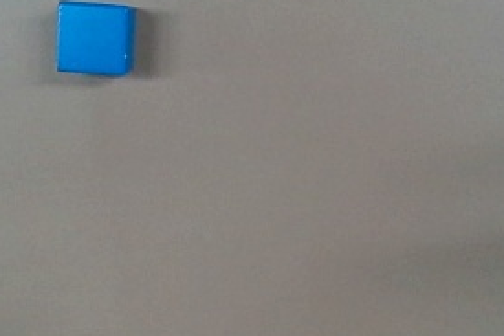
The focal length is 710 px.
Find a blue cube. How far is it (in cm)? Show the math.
Location: (94, 37)
Edge pixels: (55, 36), (133, 42)
Apparent span = sqrt((133 - 55)^2 + (42 - 36)^2) = 78 px
Physical span ≈ 5.6 cm
Distance = focal length * physical span / apparent span = 710 * 5.6 / 78 = 51.0 cm
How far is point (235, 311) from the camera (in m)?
0.592
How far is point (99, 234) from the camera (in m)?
0.578
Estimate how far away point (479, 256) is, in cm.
58.3
